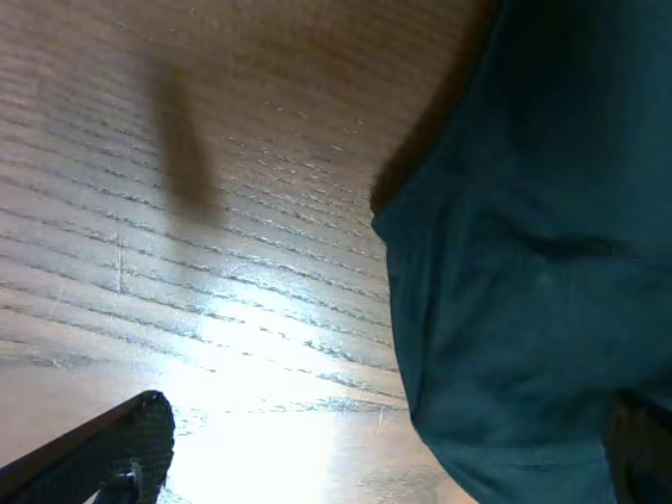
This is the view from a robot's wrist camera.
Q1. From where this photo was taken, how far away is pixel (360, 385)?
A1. 16.5 cm

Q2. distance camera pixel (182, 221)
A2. 13.9 cm

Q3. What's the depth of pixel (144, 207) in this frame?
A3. 13.7 cm

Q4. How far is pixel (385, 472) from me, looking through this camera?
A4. 17.9 cm

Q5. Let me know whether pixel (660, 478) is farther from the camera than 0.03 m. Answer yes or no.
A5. Yes

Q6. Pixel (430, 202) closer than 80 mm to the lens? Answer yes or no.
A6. No

